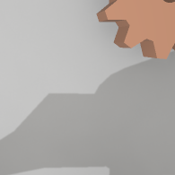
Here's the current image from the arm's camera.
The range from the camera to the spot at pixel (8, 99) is 127 mm.
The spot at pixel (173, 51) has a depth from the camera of 140 mm.
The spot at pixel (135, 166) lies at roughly 145 mm from the camera.
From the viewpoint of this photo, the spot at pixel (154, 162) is 147 mm away.
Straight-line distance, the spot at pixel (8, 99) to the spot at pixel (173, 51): 79 mm.
